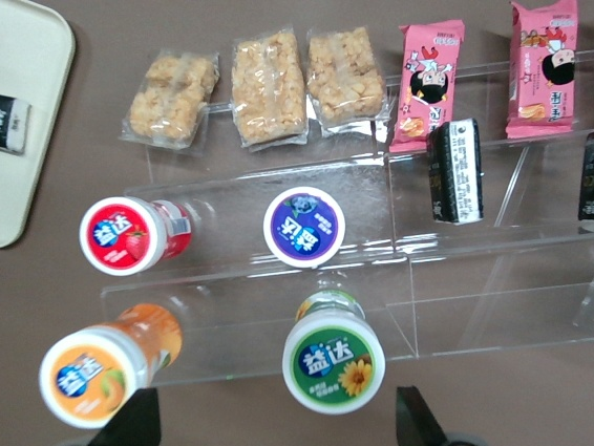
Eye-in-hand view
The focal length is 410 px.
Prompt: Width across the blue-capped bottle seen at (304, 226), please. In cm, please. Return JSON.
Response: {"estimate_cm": 5.3}

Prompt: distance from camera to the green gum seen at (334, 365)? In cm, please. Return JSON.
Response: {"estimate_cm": 21.5}

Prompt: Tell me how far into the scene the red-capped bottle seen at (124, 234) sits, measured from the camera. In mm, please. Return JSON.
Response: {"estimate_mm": 274}

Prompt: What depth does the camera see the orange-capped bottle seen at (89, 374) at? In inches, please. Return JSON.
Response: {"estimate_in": 8.6}

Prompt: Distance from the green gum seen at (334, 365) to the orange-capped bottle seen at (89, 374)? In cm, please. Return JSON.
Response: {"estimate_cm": 13.3}

